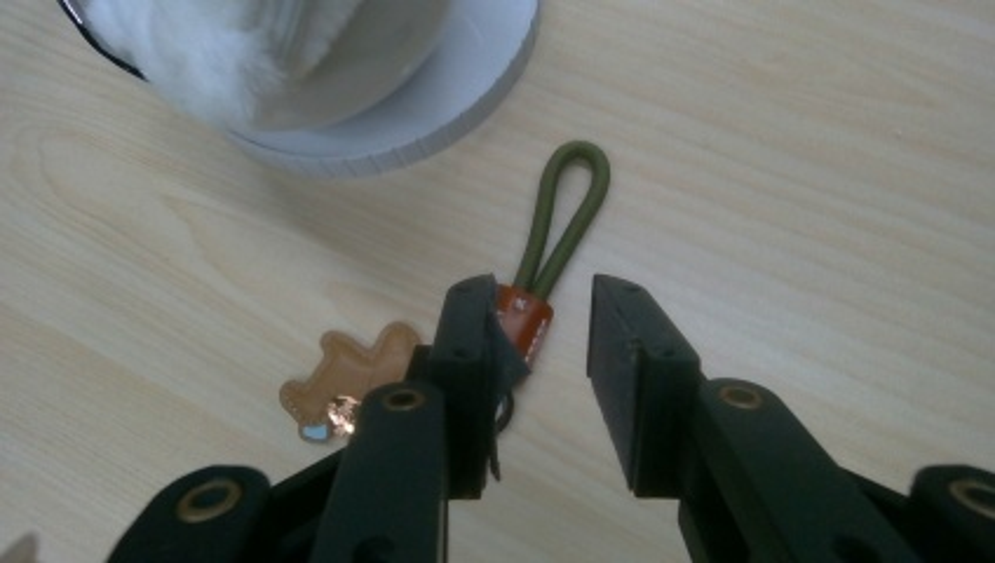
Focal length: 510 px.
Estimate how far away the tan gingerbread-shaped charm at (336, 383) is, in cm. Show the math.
Physical size ≈ 5.5 cm
Endpoints: (298, 424), (395, 323)
Size in pixels = sqrt((395 - 298)^2 + (424 - 323)^2) = 140 px
Distance from the camera = focal length * physical size / size in pixels = 510 * 5.5 / 140 = 20.0 cm
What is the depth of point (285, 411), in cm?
20.4
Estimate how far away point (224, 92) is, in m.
0.109
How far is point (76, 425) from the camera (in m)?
0.211
